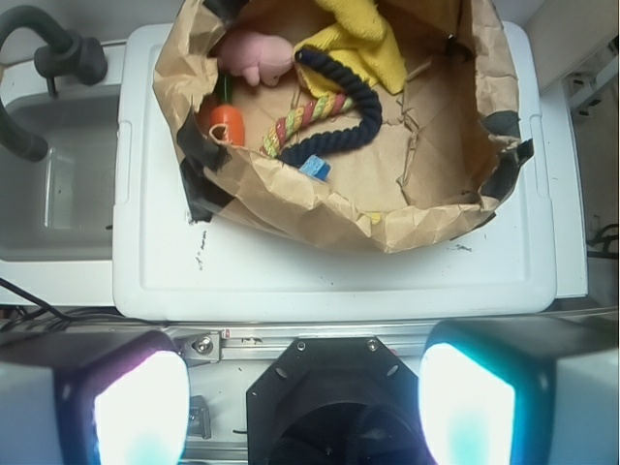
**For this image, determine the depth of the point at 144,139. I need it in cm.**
29.9 cm

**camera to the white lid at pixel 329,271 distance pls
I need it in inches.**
11.4 in

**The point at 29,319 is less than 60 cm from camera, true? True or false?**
True

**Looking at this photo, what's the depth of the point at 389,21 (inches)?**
11.1 in

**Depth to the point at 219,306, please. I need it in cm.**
28.6 cm

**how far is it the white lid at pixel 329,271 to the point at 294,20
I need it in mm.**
230 mm

